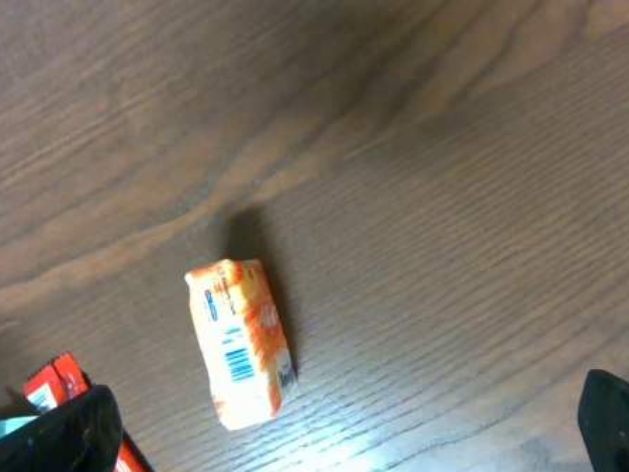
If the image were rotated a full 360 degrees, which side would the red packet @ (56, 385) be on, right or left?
Left.
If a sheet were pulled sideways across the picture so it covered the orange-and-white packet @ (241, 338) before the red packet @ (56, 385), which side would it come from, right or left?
Right.
